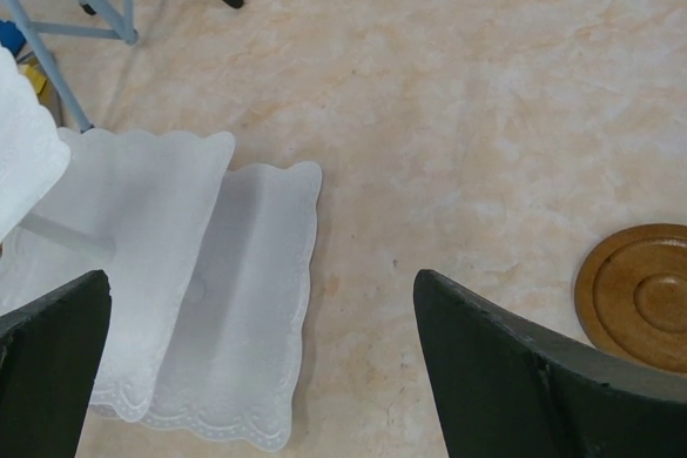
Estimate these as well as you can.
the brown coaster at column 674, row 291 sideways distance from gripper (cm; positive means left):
-27.3
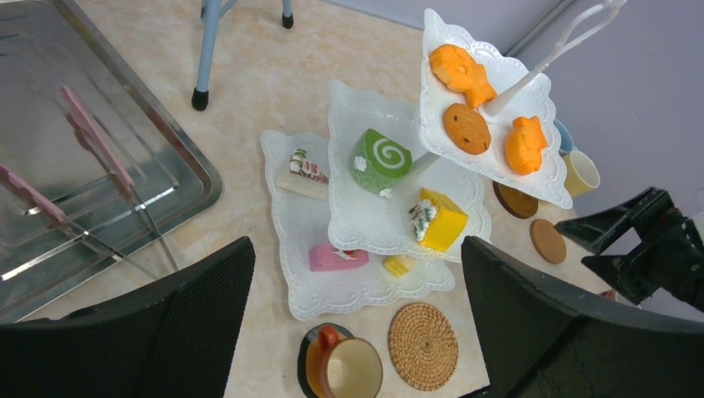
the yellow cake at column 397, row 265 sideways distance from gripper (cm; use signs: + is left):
-5.2
